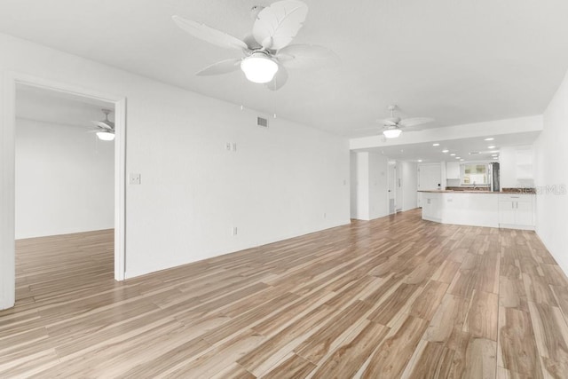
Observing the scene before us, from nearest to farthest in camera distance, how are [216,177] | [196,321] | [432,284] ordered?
[196,321] < [432,284] < [216,177]

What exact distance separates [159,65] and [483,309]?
4322 mm

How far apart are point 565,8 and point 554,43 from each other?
2.23 ft

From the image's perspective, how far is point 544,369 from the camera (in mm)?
1553

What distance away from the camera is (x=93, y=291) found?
2.79 meters

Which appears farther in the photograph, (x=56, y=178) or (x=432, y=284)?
(x=56, y=178)

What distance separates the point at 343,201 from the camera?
7375 mm

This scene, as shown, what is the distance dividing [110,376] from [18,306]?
1.79 metres

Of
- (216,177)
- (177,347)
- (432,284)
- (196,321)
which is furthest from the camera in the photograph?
(216,177)

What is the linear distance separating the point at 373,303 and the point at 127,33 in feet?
11.6

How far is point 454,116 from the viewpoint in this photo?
500cm

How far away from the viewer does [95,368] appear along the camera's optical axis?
1584 mm

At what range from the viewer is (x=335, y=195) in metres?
7.04

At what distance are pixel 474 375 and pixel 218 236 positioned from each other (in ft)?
11.5

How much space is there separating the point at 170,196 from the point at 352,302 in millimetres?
2780

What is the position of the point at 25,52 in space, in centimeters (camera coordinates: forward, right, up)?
(248, -260, 137)

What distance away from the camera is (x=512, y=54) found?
2650mm

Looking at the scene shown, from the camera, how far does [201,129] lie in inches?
155

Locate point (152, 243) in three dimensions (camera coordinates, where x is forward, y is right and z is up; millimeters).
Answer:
(3389, -1811, -744)

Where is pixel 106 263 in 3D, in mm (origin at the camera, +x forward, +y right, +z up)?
(3824, -2759, -1142)

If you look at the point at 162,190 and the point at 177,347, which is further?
the point at 162,190

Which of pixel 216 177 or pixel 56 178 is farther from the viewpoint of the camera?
pixel 56 178

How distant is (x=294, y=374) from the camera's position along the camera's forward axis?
1528 millimetres
